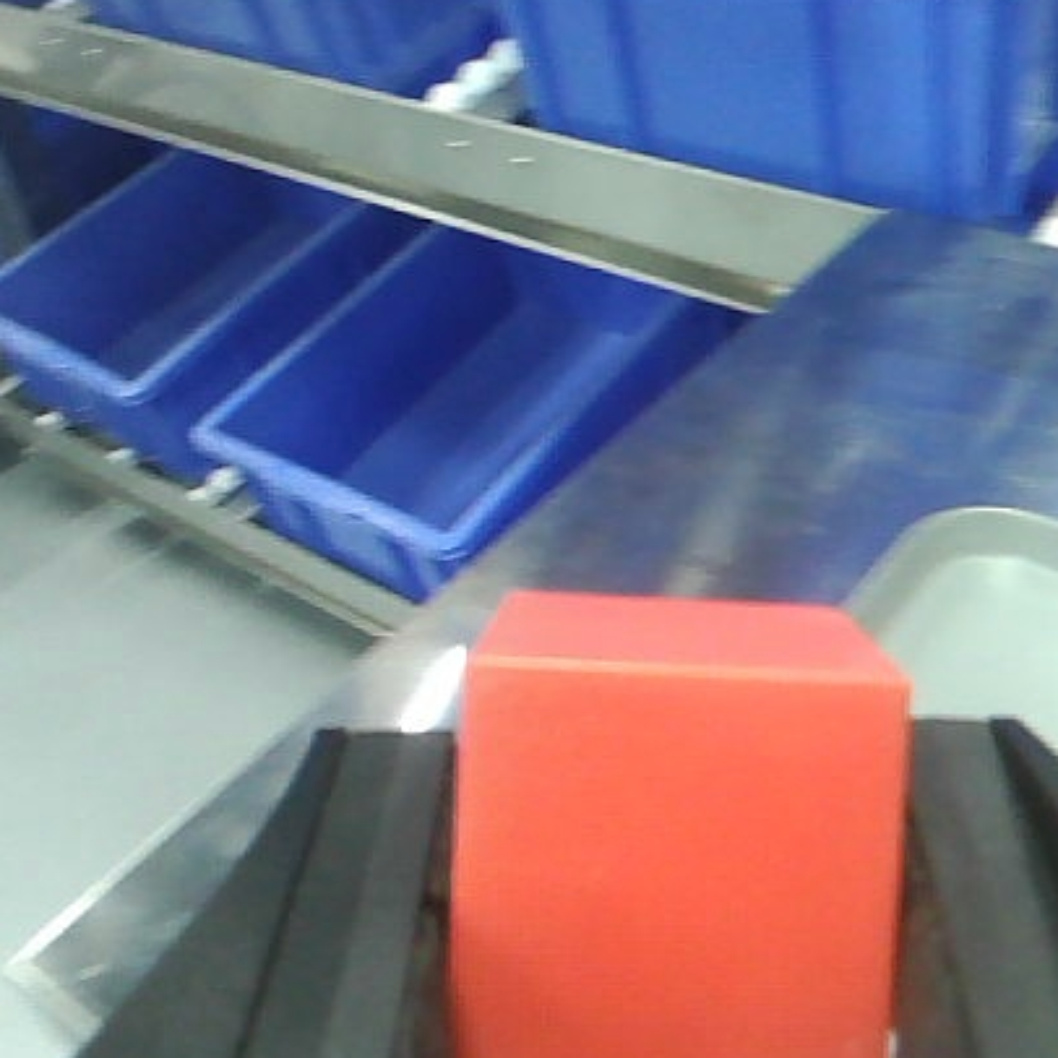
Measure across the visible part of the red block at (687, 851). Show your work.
Actual size ≈ 3.6 cm
Edge pixels: (454, 842), (902, 860)
Apparent size = √((902 - 454)² + (860 - 842)²) = 448 px
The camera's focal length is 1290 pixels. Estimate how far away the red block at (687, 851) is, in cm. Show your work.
Depth = focal length × actual size / apparent size = 1290 × 3.6 / 448 = 10.4 cm
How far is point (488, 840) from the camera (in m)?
0.10
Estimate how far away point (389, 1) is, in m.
0.88
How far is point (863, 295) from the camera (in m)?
0.60
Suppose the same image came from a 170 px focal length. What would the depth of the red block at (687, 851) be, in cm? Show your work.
Depth = focal length × actual size / apparent size = 170 × 3.6 / 448 = 1.4 cm
